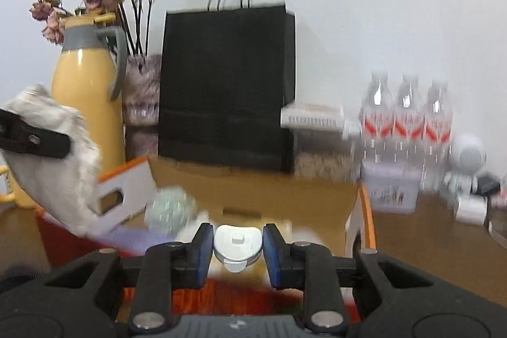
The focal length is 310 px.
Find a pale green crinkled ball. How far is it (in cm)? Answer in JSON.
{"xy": [170, 204], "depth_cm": 36.9}
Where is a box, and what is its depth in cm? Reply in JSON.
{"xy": [281, 206], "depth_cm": 41.8}
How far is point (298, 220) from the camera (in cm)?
41.5
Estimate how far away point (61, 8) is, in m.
0.578
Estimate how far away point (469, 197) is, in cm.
42.8
